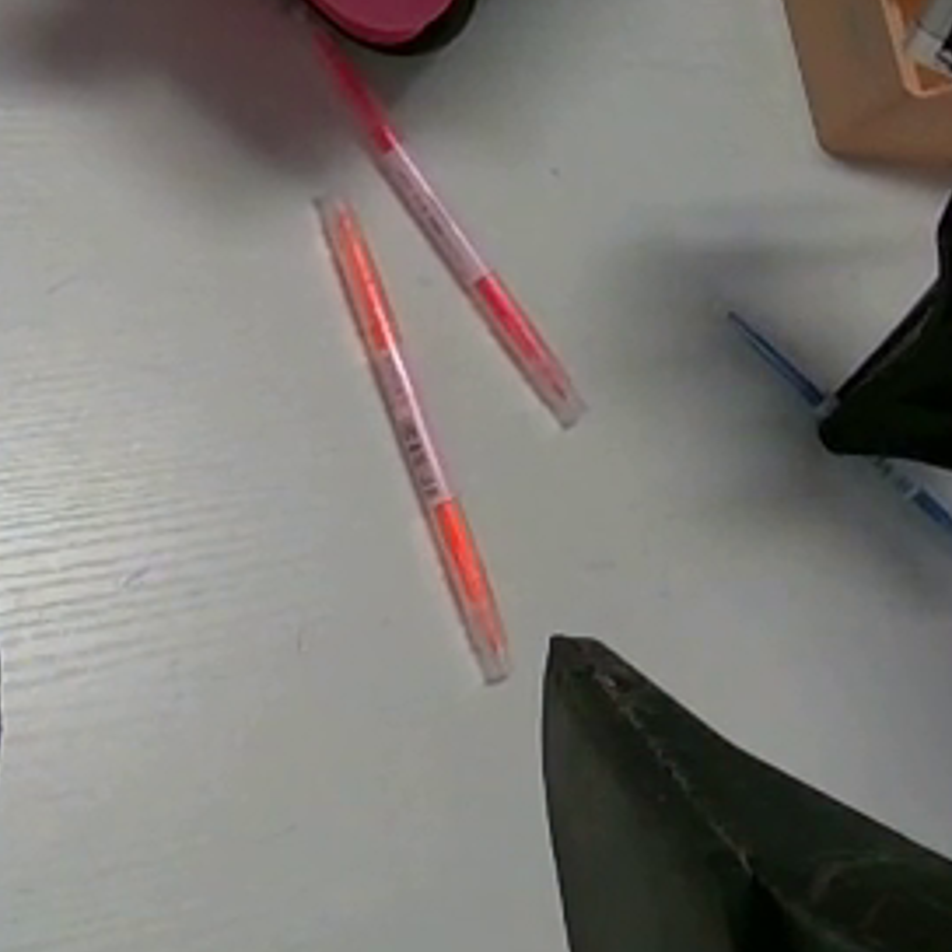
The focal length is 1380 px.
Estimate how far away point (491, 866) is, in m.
0.379
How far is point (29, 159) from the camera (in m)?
0.380
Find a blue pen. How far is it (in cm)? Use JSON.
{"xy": [894, 477], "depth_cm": 48.1}
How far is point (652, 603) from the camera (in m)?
0.425
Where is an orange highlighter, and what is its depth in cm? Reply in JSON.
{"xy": [344, 232], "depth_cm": 41.1}
